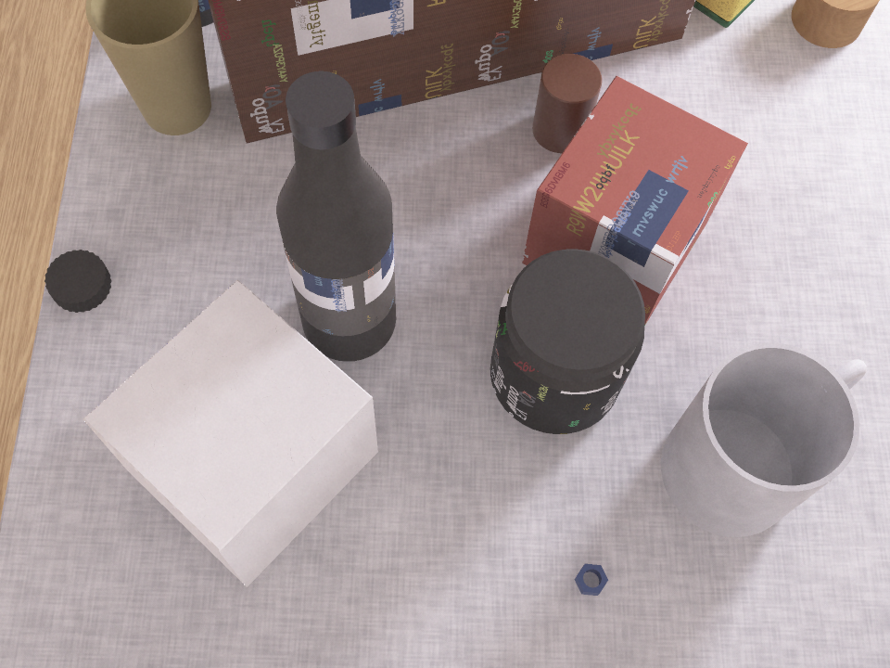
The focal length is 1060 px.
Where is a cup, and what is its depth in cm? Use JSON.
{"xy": [158, 66], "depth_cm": 64.9}
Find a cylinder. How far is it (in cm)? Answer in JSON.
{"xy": [565, 99], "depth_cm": 67.8}
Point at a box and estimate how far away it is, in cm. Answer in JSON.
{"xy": [634, 187], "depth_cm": 61.3}
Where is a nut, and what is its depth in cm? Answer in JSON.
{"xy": [598, 572], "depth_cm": 60.9}
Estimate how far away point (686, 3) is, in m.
0.735
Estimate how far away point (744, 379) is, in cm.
60.8
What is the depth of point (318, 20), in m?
0.638
